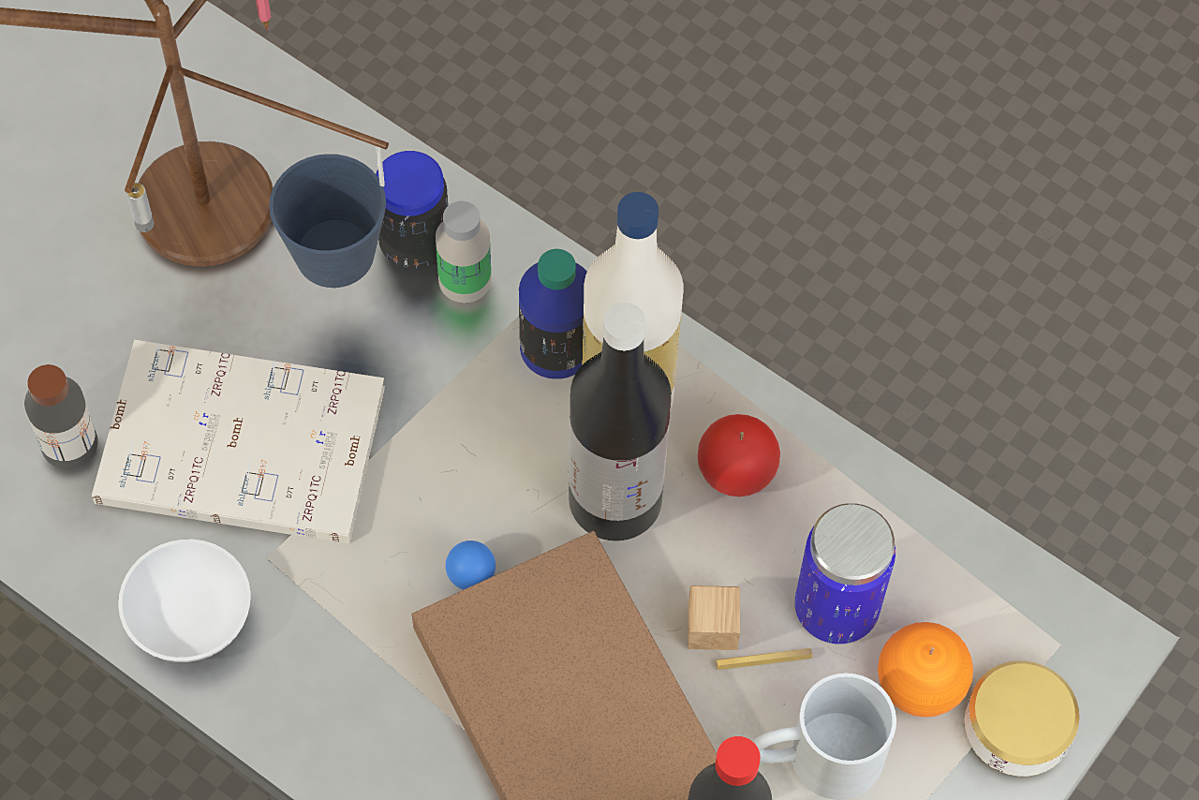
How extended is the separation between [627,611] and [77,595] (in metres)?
0.44

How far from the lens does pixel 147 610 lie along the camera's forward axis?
212.0 centimetres

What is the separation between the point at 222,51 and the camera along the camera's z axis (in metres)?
2.37

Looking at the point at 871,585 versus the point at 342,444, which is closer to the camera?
the point at 871,585

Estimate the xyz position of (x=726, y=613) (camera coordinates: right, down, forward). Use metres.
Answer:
(0.099, 0.166, 2.091)

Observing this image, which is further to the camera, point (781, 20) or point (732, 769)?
point (781, 20)

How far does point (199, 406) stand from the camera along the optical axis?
7.188 feet

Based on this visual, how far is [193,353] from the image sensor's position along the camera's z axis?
2.21 meters

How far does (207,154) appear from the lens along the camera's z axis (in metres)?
2.30

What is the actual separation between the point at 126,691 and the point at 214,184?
80.4cm

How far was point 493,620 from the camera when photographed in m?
2.09

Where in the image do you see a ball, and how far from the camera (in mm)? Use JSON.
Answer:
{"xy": [469, 564], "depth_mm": 2106}

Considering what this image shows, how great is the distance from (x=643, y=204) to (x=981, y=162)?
4.393 ft

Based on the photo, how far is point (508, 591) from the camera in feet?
6.90

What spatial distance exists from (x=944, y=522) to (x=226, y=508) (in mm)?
579

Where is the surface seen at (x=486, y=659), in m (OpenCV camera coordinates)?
(-0.087, 0.200, 2.077)

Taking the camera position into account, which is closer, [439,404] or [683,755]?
[683,755]

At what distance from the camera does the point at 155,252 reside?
89.55 inches
